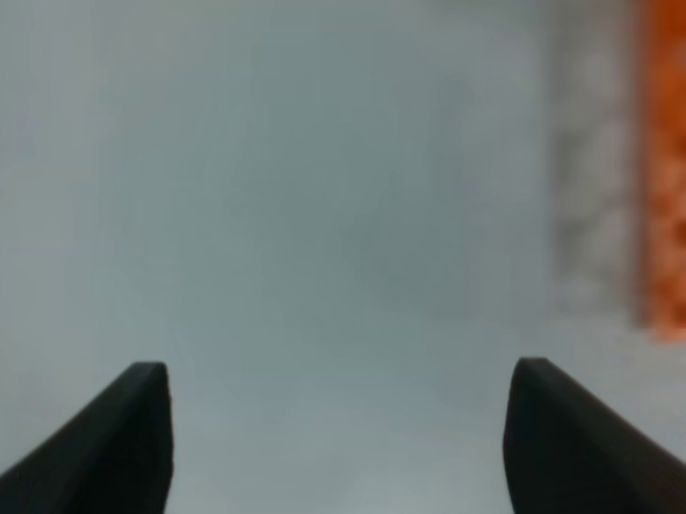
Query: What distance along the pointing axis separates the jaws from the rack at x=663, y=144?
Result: 18.2 cm
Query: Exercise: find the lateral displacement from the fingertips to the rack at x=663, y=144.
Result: 13.8 cm to the right
